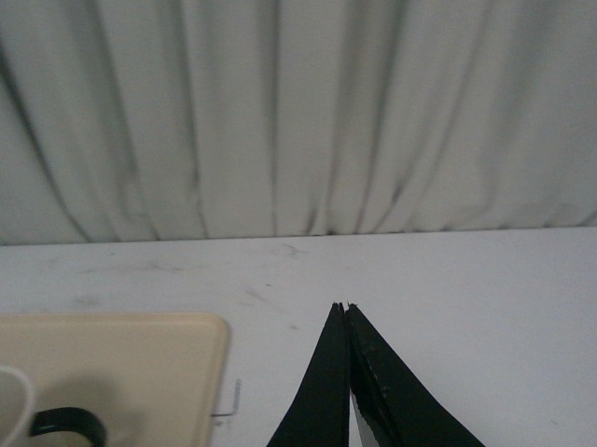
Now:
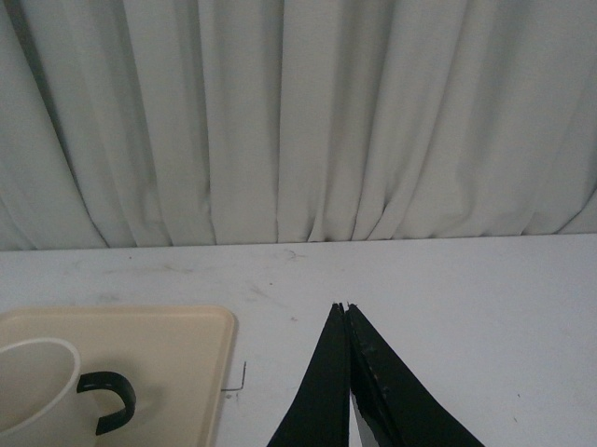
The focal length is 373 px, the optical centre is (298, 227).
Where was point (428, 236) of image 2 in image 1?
[442, 228]
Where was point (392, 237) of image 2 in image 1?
[402, 230]
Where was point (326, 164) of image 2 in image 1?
[331, 150]
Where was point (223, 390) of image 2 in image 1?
[212, 415]
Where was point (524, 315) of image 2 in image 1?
[553, 322]
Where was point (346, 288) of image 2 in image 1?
[351, 287]
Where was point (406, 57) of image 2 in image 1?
[426, 23]
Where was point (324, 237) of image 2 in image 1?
[327, 231]
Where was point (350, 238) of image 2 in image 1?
[356, 231]
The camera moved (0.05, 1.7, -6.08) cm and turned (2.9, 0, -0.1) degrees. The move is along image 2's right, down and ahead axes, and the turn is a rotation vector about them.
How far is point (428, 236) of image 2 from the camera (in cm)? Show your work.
Same point in image 1: (442, 228)
Lens distortion: small
With the camera's turn undone = (442, 228) rotated by (-2.9, 0, 0.1) degrees = (442, 247)
Shift in x = 442 − 428 = 14 px
Pixels from centre = 442 − 298 = 144 px
Depth = (focal length × move right − pixels from centre × move ahead) / shift = (373 × 0.05 − 144 × (-6.08)) / 14 = (18.65 − (-875.52)) / 14 = 894.17 / 14 = 63.9 cm
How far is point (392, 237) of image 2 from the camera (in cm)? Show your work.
Same point in image 1: (402, 230)
Lens distortion: small
With the camera's turn undone = (402, 230) rotated by (-2.9, 0, 0.1) degrees = (402, 249)
Shift in y = 249 − 237 = 12 px
Pixels from centre = 249 − 227 = 22 px
Depth = (focal length × move down − pixels from centre × move ahead) / shift = (373 × 1.7 − 22 × (-6.08)) / 12 = (634.1 − (-133.76)) / 12 = 767.86 / 12 = 64.0 cm
